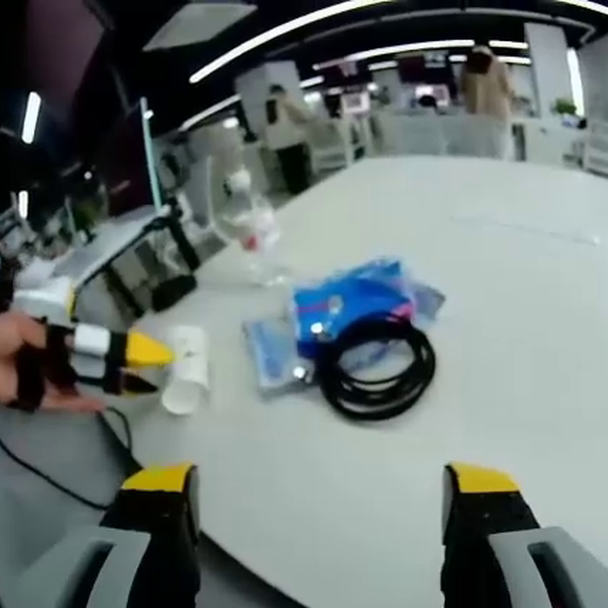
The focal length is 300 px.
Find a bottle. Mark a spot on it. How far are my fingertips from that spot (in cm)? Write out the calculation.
Where the fingertips would meet: pixel (334, 457), depth ≈ 12.8 cm
Bottle: pixel (247, 212), depth ≈ 37.6 cm
Forward = object depth - fingertip depth = 37.6 - 12.8 = 24.8 cm
Right of the fingertips ≈ -9.3 cm
Down from the fingertips ≈ -21.8 cm
Total distance = √(forward² + right² + down²) = √(24.8² + (-9.3)² + (-21.8)²) = 34.3 cm
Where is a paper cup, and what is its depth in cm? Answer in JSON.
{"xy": [185, 394], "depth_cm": 28.7}
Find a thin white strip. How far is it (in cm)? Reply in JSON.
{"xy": [222, 105], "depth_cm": 327.9}
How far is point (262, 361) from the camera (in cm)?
30.4
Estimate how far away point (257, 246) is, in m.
0.402
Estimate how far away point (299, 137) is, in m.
2.666
